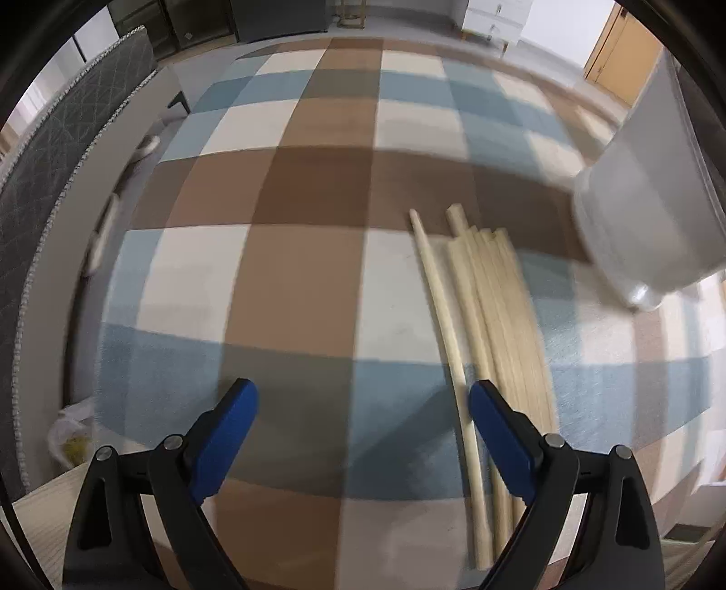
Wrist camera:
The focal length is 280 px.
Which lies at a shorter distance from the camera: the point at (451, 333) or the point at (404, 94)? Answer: point at (451, 333)
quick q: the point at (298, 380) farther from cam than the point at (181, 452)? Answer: Yep
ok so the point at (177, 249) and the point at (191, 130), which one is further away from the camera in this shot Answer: point at (191, 130)
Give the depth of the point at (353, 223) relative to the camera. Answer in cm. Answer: 13.8
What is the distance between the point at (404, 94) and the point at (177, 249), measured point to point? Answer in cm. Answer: 20.4
